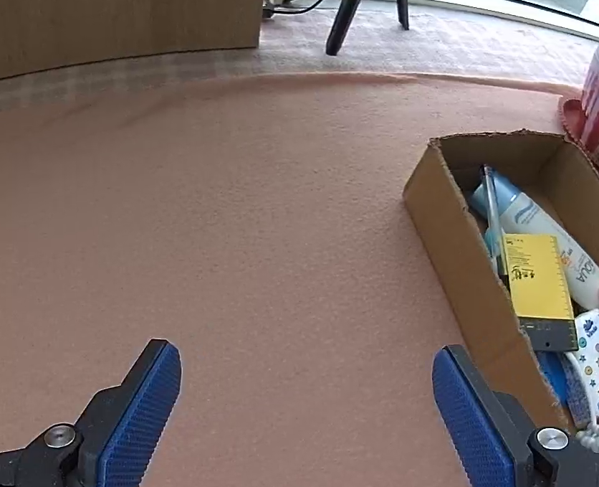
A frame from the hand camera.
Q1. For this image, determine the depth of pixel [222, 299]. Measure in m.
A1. 0.272

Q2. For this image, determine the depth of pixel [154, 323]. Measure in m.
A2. 0.255

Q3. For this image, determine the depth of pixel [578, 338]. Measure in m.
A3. 0.260

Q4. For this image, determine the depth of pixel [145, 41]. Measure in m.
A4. 0.376

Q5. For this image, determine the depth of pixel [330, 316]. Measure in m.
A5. 0.280

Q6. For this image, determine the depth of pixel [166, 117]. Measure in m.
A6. 0.345

